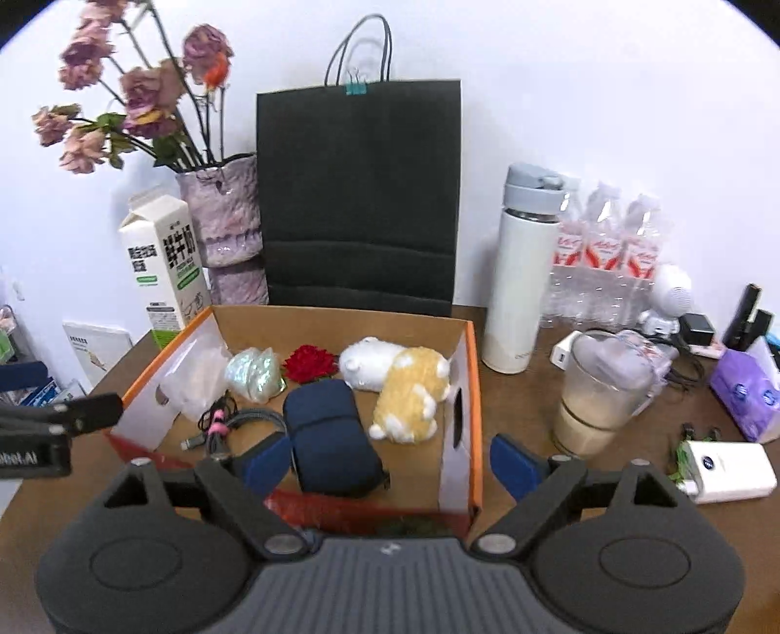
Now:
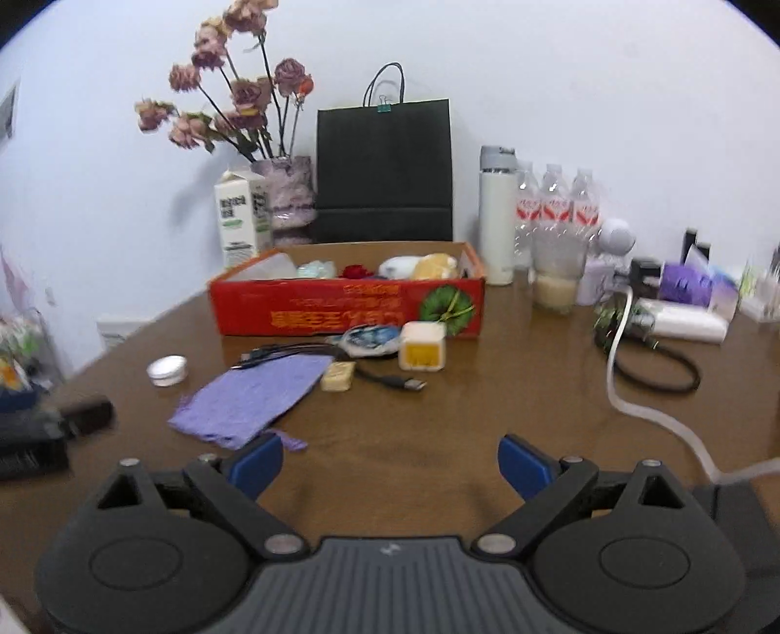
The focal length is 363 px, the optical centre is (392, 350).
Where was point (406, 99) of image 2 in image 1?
[392, 71]
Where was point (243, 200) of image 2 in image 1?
[153, 251]
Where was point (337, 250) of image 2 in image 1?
[285, 320]
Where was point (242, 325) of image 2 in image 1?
hidden
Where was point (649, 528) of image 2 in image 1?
on the gripper
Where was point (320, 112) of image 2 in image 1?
[259, 98]
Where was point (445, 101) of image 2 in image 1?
[453, 83]
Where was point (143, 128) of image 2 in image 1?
[42, 143]
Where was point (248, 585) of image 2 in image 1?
on the gripper
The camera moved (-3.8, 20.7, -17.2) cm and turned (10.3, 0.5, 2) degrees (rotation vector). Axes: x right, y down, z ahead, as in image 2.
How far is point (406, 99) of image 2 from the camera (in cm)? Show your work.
Same point in image 1: (392, 71)
Lens distortion: too large to triangulate
Depth ~ 60.6 cm
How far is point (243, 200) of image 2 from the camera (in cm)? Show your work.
Same point in image 1: (153, 251)
Lens distortion: too large to triangulate
Depth ~ 53.2 cm
